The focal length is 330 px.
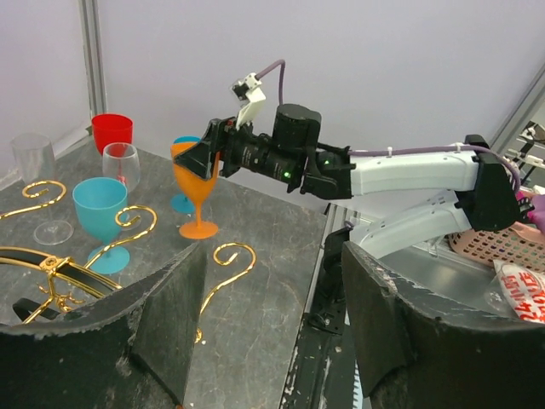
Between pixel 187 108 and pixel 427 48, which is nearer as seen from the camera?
pixel 427 48

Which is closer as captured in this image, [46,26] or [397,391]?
[397,391]

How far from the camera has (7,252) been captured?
11.79 inches

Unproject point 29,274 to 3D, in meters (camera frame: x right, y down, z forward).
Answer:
(-0.439, 0.125, 0.580)

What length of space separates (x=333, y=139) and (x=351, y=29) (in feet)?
0.833

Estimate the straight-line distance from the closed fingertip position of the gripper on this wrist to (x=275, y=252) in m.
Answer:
0.621

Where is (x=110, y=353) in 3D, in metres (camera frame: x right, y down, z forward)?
(-0.032, 0.028, 0.063)

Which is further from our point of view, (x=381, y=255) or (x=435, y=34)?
(x=435, y=34)

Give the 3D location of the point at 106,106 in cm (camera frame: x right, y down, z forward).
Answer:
(-50.4, -28.7, 96.7)

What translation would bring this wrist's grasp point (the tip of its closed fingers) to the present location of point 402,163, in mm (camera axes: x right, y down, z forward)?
(183, -78, 331)

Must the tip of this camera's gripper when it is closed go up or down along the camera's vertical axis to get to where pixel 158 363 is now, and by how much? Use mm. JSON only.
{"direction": "down", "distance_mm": 23}

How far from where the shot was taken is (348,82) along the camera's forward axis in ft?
2.496

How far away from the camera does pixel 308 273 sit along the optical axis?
73.8 cm

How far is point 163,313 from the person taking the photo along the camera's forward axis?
9.0 centimetres

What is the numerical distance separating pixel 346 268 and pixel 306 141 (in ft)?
1.250

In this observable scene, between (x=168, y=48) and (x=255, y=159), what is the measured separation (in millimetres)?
500

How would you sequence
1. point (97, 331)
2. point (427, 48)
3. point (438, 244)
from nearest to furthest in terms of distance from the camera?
point (97, 331) < point (427, 48) < point (438, 244)

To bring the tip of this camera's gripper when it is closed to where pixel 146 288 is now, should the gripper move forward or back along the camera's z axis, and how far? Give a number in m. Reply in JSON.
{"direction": "back", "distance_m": 0.055}

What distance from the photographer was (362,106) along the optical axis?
0.784 meters

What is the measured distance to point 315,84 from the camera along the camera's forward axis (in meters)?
0.784

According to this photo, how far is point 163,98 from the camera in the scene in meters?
0.909

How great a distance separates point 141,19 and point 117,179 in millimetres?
438

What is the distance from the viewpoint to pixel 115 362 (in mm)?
64

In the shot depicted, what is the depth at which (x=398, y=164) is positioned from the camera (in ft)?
1.577

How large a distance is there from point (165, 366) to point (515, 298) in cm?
92.7

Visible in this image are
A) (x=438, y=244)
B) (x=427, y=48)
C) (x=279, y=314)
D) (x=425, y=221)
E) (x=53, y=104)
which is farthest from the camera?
(x=438, y=244)

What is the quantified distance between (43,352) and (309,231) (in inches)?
31.95
